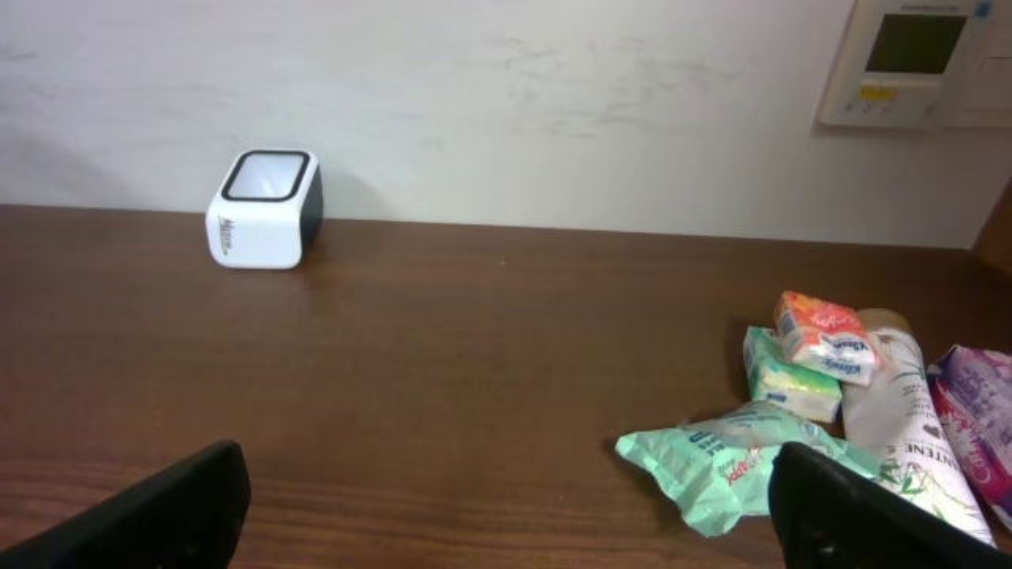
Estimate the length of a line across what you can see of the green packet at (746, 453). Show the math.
True span ≈ 5.4 cm
Endpoints: (735, 411), (762, 513)
Span in pixels = √((762 - 735)² + (513 - 411)²) = 106 px
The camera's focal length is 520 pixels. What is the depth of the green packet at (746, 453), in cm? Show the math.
Distance from the camera = focal length · true span / span in pixels = 520 · 5.4 / 106 = 26.5 cm
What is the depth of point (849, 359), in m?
0.342
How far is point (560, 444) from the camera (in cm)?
32.5
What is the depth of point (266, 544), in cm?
25.9
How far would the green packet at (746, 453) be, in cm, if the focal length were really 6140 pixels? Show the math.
Distance from the camera = focal length · true span / span in pixels = 6140 · 5.4 / 106 = 312.8 cm
